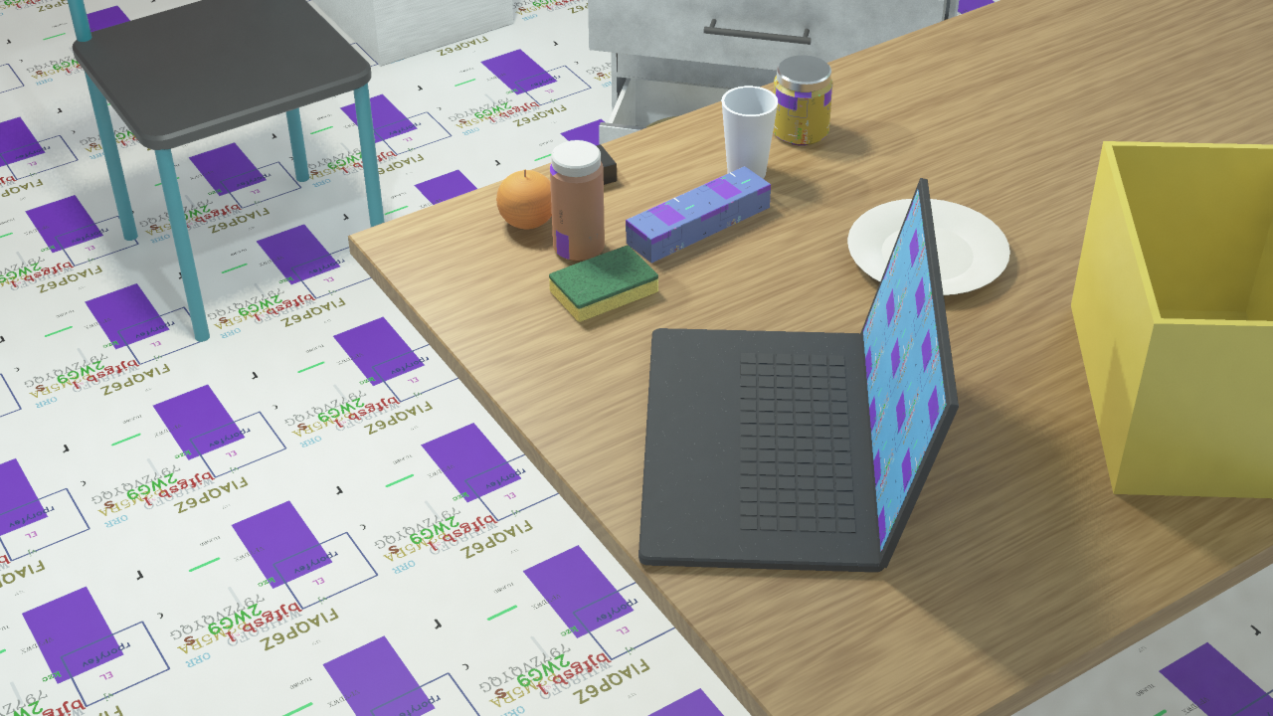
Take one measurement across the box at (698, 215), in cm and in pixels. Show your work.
Actual size ≈ 5.9 cm
Opposite edges: (687, 192), (708, 236)
Size in pixels = √((708 - 687)² + (236 - 192)²) = 49 px
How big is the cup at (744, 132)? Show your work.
Actual size ≈ 10.1 cm
Opposite edges: (738, 168), (752, 86)
Size in pixels = √((752 - 738)² + (168 - 86)²) = 83 px
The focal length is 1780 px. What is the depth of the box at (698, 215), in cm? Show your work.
Distance = focal length · actual size / size in pixels = 1780 · 5.9 / 49 = 214.3 cm
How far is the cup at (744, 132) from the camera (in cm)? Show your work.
Distance = focal length · actual size / size in pixels = 1780 · 10.1 / 83 = 216.6 cm
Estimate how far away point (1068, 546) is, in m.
1.716
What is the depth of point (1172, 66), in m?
2.386
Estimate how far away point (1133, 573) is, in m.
1.689
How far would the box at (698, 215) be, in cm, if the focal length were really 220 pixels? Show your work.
Distance = focal length · actual size / size in pixels = 220 · 5.9 / 49 = 26.5 cm
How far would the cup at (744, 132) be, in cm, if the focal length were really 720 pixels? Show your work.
Distance = focal length · actual size / size in pixels = 720 · 10.1 / 83 = 87.6 cm
